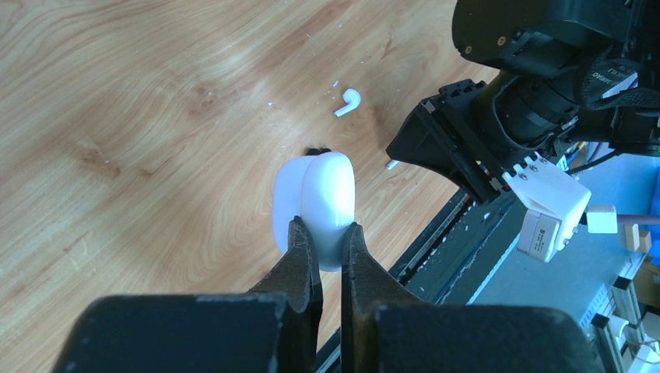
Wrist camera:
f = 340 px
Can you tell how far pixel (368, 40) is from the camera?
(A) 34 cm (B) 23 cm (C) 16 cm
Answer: (A) 34 cm
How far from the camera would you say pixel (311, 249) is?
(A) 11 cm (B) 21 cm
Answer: (A) 11 cm
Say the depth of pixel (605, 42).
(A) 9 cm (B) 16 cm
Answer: (B) 16 cm
